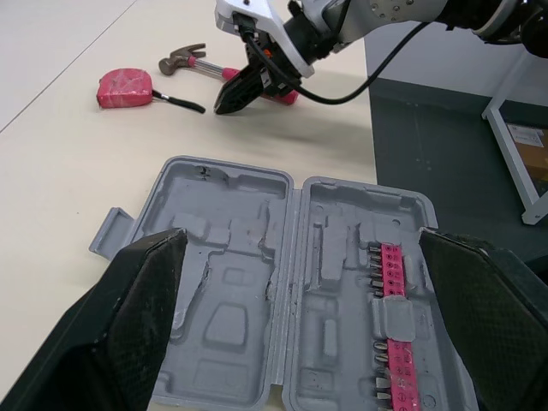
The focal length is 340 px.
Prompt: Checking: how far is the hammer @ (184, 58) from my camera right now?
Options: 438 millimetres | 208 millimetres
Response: 438 millimetres

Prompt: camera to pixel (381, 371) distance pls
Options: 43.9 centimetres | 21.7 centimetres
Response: 21.7 centimetres

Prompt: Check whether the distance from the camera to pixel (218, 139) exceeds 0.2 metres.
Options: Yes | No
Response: Yes

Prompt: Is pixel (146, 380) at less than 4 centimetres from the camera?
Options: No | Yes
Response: No

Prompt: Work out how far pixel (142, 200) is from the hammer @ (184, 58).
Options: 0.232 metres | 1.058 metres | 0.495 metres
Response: 0.232 metres

